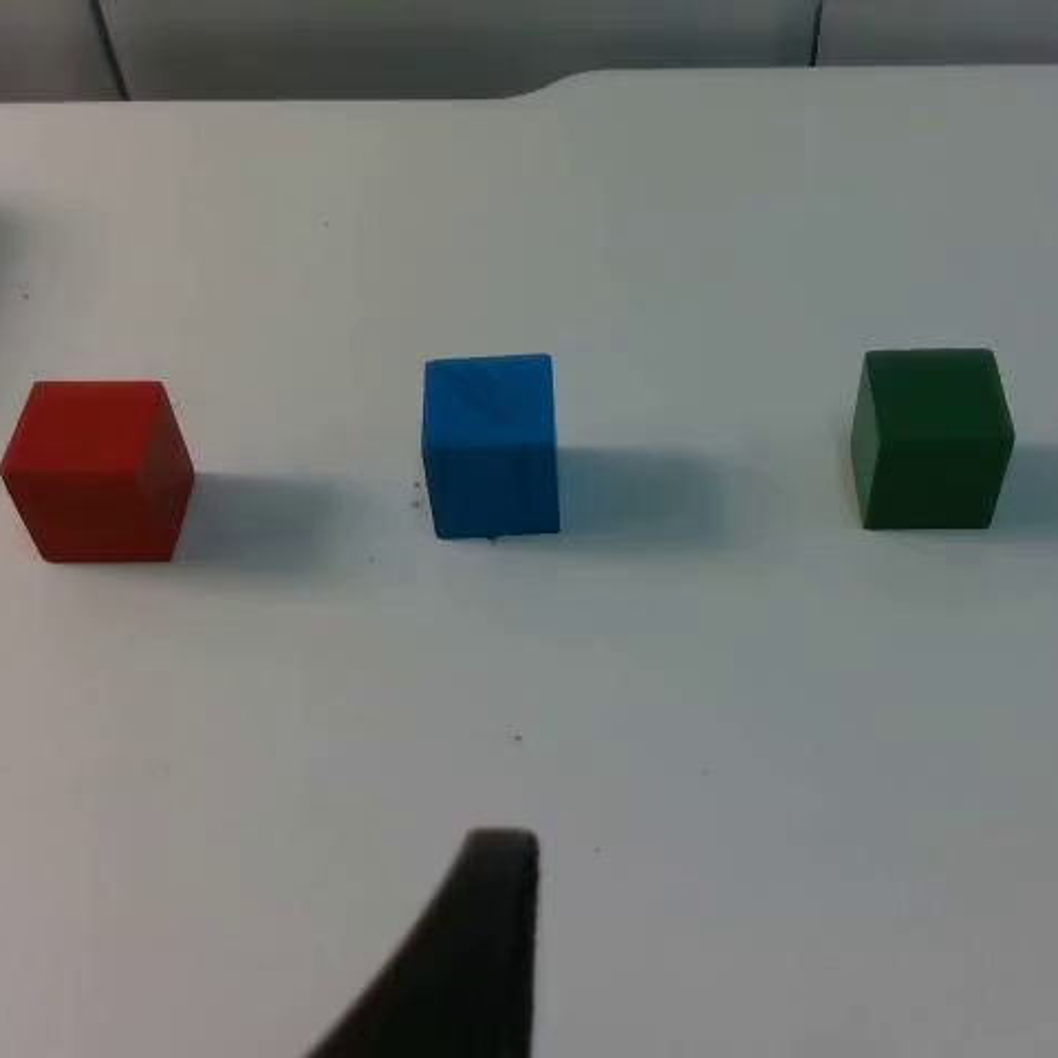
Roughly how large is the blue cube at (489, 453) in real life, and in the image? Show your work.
Actual span ≈ 7.0 cm
Endpoints: (485, 358), (493, 538)
Apparent span = √((493 - 485)² + (538 - 358)²) = 180 px
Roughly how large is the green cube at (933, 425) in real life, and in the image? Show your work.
Actual span ≈ 6.9 cm
Endpoints: (933, 349), (933, 527)
Apparent span = 527 - 349 = 178 px
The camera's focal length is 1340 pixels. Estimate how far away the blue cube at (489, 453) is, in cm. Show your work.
Depth = focal length · actual span / apparent span = 1340 · 7.0 / 180 = 52.1 cm
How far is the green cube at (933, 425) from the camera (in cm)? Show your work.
Depth = focal length · actual span / apparent span = 1340 · 6.9 / 178 = 51.9 cm
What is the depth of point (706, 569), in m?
0.517
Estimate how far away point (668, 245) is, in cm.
65.5
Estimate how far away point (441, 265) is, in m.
0.649
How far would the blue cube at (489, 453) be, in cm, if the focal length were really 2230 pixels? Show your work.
Depth = focal length · actual span / apparent span = 2230 · 7.0 / 180 = 86.7 cm
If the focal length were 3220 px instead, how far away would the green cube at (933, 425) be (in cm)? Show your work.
Depth = focal length · actual span / apparent span = 3220 · 6.9 / 178 = 124.8 cm
